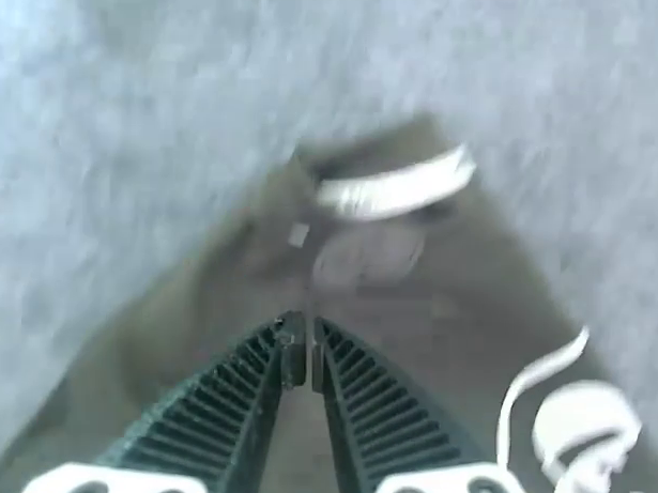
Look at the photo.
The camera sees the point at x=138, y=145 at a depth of 6.5 inches.
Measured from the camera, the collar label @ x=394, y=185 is 6.3 inches away.
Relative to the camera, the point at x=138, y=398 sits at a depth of 6.4 inches.
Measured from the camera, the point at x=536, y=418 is 6.9 inches away.
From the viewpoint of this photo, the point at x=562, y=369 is 6.9 inches away.
